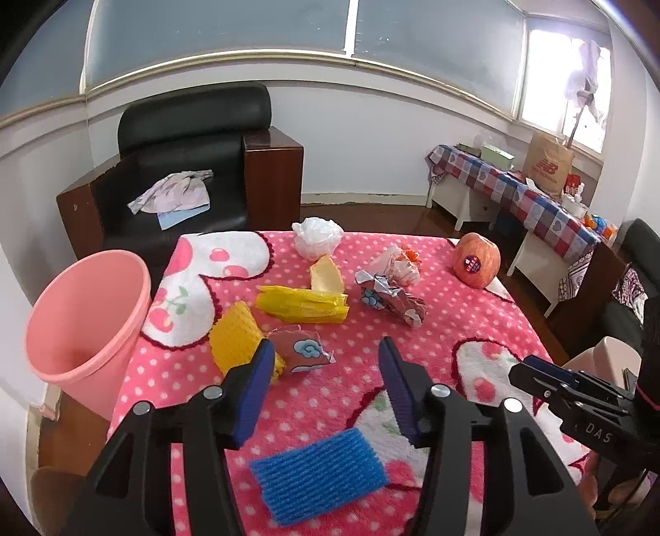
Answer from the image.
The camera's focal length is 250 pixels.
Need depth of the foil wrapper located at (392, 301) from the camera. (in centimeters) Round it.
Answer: Estimated at 27 centimeters.
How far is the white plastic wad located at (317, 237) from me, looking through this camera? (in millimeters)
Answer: Its depth is about 315 millimeters.
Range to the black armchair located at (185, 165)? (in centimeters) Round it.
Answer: I'd estimate 96 centimeters.
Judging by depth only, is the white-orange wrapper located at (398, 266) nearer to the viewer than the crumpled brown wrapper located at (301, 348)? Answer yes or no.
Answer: No.
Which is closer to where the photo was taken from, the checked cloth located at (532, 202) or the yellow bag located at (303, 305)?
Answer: I'd say the yellow bag.
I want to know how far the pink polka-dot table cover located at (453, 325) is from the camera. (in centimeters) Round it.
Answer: Roughly 29 centimeters.
